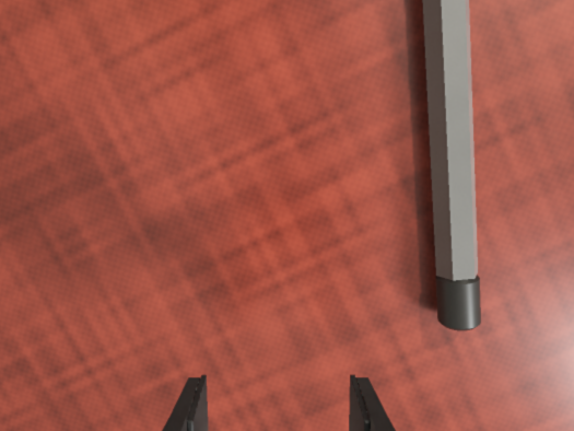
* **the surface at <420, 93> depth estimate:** 113 mm.
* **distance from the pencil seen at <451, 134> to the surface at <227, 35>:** 60 mm.
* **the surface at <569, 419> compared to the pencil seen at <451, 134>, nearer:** The pencil seen at <451, 134>.
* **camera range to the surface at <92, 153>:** 116 mm.
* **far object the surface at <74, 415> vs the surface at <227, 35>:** The surface at <74, 415>.
